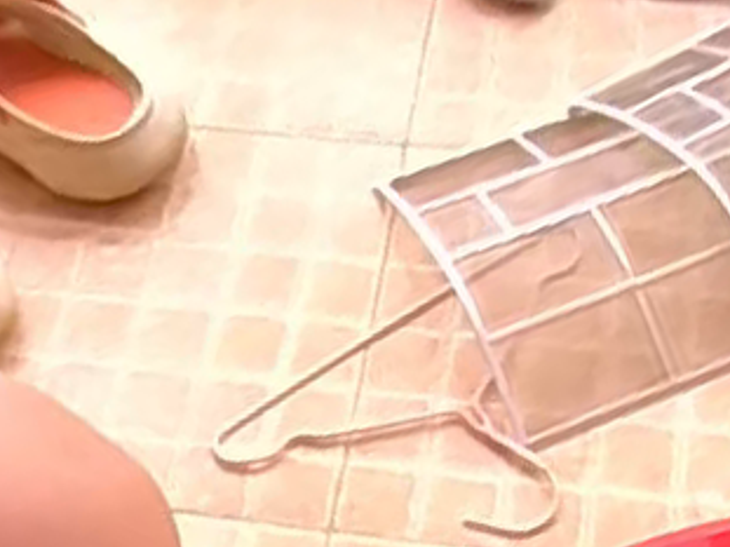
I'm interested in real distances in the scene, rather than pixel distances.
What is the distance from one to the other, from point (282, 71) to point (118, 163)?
0.479 ft

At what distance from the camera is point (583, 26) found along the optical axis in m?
1.139

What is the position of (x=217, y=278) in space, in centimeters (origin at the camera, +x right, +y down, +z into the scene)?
(-10.1, 0.4, 105.5)

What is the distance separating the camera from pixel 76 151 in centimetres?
107.2

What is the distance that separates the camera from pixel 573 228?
1006 mm

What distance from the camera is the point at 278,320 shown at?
1031 millimetres

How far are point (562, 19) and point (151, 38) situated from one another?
12.09 inches

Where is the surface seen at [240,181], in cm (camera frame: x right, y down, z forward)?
(-8.7, -6.4, 108.8)

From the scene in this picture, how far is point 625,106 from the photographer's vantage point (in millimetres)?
1058

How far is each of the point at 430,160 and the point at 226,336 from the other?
0.193 m

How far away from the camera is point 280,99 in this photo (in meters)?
1.122

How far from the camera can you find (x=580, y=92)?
1.090 m

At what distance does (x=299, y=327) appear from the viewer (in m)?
1.022

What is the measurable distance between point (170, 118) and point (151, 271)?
10.6cm

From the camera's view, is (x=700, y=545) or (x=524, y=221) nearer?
(x=700, y=545)

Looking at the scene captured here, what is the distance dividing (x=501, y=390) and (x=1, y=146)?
0.391 metres

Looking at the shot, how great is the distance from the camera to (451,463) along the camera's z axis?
94.9cm

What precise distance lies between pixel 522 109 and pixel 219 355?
28.0 cm

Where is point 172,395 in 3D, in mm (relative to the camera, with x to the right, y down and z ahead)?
(-125, 80, 1002)
